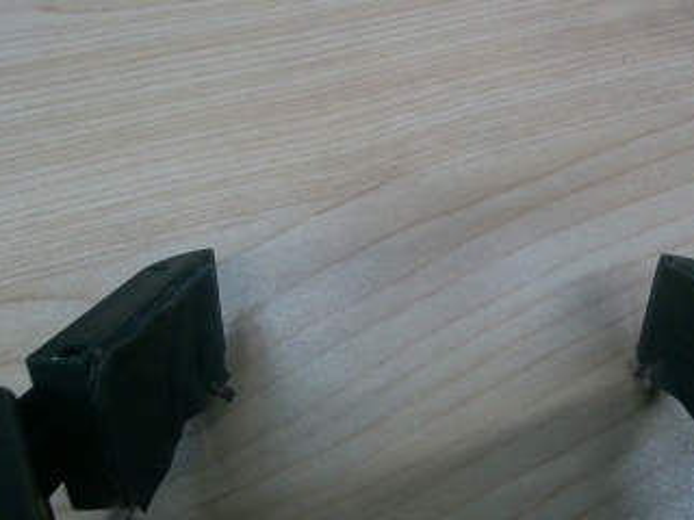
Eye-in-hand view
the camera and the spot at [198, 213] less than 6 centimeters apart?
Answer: no
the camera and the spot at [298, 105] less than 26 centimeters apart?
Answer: yes
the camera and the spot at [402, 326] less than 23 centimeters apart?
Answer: yes
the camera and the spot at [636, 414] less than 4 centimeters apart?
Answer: no
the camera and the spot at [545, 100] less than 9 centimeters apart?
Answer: no
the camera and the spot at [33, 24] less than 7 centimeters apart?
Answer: no
